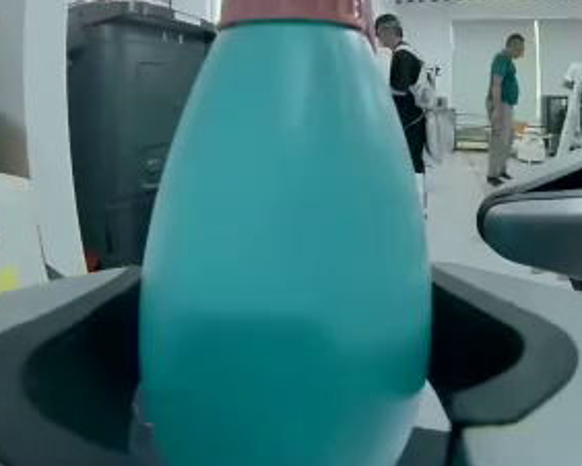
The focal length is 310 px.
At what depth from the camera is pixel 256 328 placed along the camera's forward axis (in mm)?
74

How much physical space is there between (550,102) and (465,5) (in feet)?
7.516

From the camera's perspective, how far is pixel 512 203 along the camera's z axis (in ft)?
0.395

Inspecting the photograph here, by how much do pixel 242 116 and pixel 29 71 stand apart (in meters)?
0.647

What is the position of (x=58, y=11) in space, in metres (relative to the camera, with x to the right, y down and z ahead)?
(-0.472, -0.402, 0.413)

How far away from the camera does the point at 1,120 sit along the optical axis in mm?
507

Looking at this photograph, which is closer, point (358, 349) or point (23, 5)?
point (358, 349)

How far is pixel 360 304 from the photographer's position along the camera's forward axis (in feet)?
0.245

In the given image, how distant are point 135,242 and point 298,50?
3.214 ft

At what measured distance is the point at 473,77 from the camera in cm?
474.4

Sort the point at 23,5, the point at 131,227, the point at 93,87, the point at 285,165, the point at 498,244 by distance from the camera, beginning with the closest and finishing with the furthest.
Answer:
the point at 285,165 < the point at 498,244 < the point at 23,5 < the point at 93,87 < the point at 131,227

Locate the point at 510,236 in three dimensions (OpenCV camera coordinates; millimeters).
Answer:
(91, 7, 120)

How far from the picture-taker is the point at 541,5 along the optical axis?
11.598ft

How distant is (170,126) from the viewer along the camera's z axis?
2.999 feet

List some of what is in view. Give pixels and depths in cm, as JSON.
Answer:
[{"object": "bottle", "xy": [281, 279], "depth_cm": 7.1}]

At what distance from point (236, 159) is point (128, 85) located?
2.900 feet

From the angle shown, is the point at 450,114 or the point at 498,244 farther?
the point at 450,114

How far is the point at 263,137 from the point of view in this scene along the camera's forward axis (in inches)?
2.64
